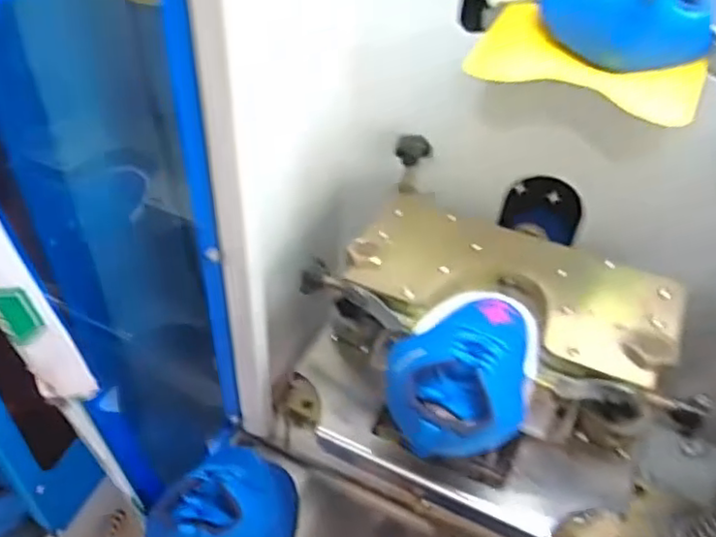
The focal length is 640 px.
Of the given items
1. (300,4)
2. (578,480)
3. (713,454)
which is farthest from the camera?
(713,454)

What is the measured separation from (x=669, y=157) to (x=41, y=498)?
26.61 inches

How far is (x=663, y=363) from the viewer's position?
531 mm

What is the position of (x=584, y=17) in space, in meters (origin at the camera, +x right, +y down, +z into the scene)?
(0.155, -0.173, 0.495)

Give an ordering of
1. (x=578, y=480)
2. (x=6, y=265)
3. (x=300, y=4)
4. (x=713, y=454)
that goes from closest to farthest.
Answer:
(x=6, y=265), (x=578, y=480), (x=300, y=4), (x=713, y=454)

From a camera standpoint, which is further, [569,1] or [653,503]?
[653,503]

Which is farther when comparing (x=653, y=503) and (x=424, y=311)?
(x=653, y=503)

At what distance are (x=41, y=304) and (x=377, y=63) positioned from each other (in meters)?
0.437

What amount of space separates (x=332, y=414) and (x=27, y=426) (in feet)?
1.022

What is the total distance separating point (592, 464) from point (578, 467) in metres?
0.013

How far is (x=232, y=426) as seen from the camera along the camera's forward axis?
69.6cm

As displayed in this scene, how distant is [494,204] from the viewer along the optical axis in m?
0.715

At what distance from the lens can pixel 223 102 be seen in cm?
44.7

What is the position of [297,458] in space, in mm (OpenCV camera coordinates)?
(-72, 222, 731)

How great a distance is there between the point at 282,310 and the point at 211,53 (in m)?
0.398

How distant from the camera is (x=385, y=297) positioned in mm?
589

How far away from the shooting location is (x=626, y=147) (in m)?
0.649

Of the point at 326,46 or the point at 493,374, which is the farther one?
the point at 326,46

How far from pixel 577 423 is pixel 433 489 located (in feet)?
0.489

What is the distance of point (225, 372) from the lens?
643 mm

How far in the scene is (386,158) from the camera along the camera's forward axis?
712 millimetres

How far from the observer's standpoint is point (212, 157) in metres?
0.487

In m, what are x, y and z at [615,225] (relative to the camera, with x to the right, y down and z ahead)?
(0.251, -0.039, 0.687)
